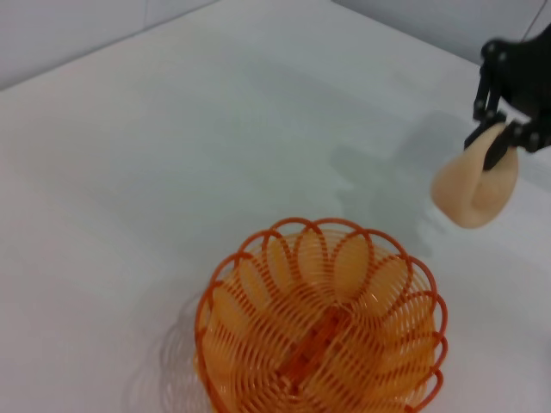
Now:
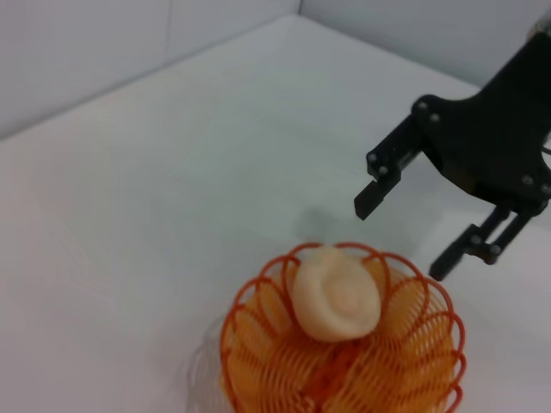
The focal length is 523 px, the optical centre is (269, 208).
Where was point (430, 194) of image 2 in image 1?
[415, 170]
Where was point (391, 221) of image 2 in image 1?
[375, 197]
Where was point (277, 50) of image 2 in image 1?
[263, 16]
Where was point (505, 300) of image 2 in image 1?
[487, 279]
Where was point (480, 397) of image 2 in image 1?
[460, 377]
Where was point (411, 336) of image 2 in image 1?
[392, 315]
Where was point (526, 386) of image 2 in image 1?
[506, 367]
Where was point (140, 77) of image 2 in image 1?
[118, 40]
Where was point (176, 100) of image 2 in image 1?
[156, 65]
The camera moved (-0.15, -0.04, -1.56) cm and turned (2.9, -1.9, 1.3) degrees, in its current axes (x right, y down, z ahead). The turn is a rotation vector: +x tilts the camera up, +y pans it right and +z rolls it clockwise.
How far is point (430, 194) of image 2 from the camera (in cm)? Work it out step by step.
Match in image 1: (415, 170)
Lens distortion: small
Without the rotation = (415, 170) rotated by (-2.9, 1.9, -1.3) degrees = (433, 193)
Parallax in x = 433 - 430 = 3 px, too small to triangulate
Depth: about 56.0 cm
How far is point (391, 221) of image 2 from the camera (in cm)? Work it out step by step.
Match in image 1: (375, 197)
Lens distortion: small
Without the rotation = (375, 197) rotated by (-2.9, 1.9, -1.3) degrees = (393, 221)
Parallax in x = 393 - 391 = 2 px, too small to triangulate
Depth: about 50.3 cm
